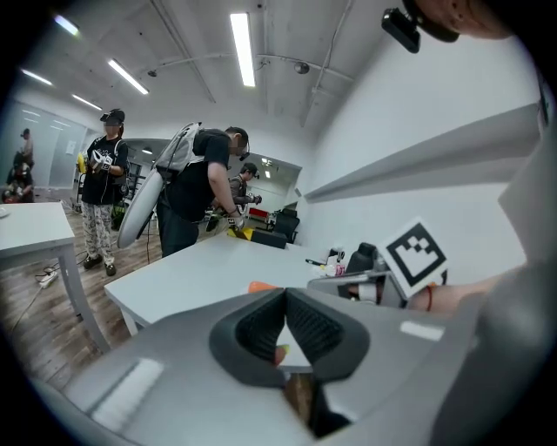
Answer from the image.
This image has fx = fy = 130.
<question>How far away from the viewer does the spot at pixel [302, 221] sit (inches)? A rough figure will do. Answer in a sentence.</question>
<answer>The camera sees the spot at pixel [302, 221] at a depth of 107 inches.</answer>
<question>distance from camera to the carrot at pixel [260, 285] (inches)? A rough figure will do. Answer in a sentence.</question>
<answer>The camera is separated from the carrot at pixel [260, 285] by 13 inches.</answer>
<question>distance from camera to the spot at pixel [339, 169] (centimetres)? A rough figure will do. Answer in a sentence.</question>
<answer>The spot at pixel [339, 169] appears at a camera distance of 125 centimetres.</answer>
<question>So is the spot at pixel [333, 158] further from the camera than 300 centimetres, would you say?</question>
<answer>no</answer>
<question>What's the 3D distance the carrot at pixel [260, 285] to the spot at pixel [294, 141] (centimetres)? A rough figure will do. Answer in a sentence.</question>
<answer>Taking depth into account, the carrot at pixel [260, 285] and the spot at pixel [294, 141] are 316 centimetres apart.</answer>
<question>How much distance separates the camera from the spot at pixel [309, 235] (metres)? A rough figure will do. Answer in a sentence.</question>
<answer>The spot at pixel [309, 235] appears at a camera distance of 2.09 metres.</answer>
